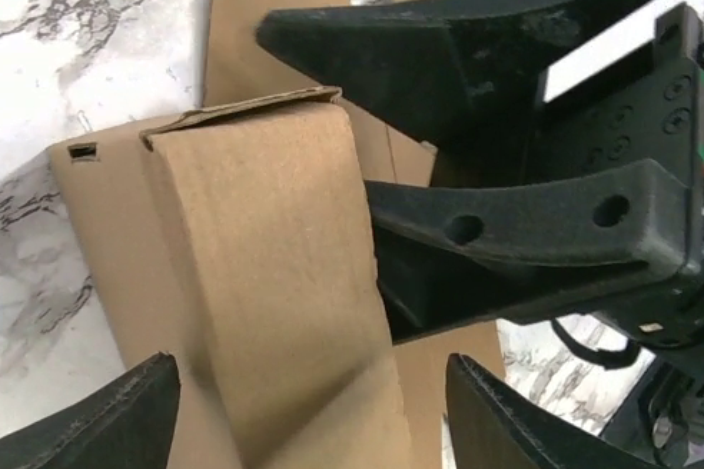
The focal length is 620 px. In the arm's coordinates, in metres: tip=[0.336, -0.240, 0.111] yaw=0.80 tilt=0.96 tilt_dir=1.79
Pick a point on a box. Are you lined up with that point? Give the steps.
Box: at (215, 195)
Spot straight below the gripper: (309, 366)
Gap right in the picture ≈ -0.025 m
Gap up in the picture ≈ 0.040 m
Picture right, in the arm's axes = (cos(yaw), sin(yaw)) = (cos(0.80), sin(0.80)) = (0.697, 0.717)
Picture up, in the arm's axes = (-sin(yaw), cos(yaw)) = (-0.717, 0.697)
Move = gap right × picture right + gap up × picture up = -0.025 × (0.697, 0.717) + 0.040 × (-0.717, 0.697) = (-0.046, 0.010) m
Target = tip + move = (0.336, -0.240) + (-0.046, 0.010) = (0.290, -0.230) m
Length of the move = √((-0.046)² + 0.010²) = 0.047 m
Lined up (within 0.02 m)? 0.047 ≥ 0.02, so no
